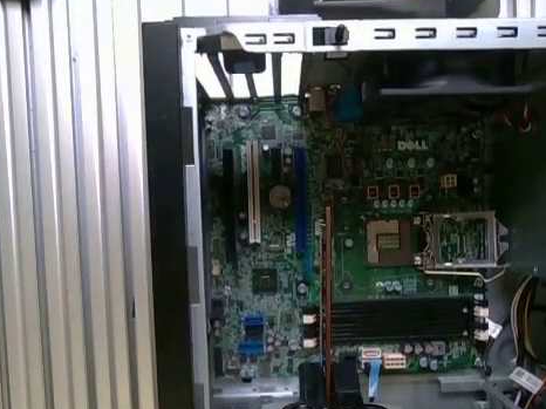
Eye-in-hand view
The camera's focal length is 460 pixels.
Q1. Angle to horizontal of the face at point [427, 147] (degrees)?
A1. 1 deg

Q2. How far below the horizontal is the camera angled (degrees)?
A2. 88 deg

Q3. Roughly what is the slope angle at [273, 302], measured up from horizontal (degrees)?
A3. 3 deg

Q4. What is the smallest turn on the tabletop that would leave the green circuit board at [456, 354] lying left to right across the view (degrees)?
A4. 0 deg

